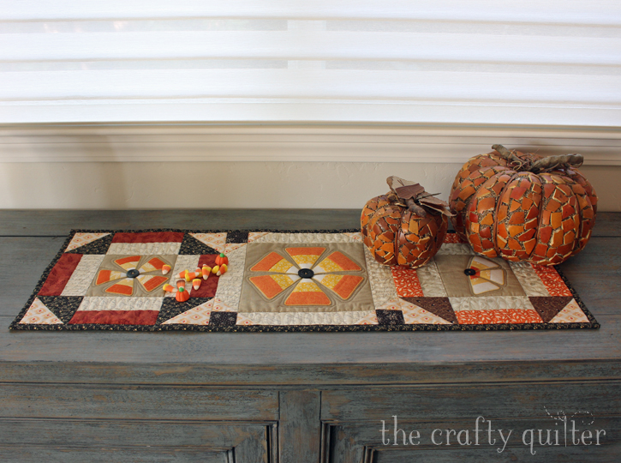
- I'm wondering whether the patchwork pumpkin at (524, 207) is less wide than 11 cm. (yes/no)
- no
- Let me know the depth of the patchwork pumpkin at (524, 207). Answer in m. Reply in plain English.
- The camera is separated from the patchwork pumpkin at (524, 207) by 0.973 m.
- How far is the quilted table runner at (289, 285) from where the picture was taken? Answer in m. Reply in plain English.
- Relative to the camera, the quilted table runner at (289, 285) sits at a depth of 1.014 m.
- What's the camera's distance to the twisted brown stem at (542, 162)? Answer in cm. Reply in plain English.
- The twisted brown stem at (542, 162) is at a depth of 101.3 cm.
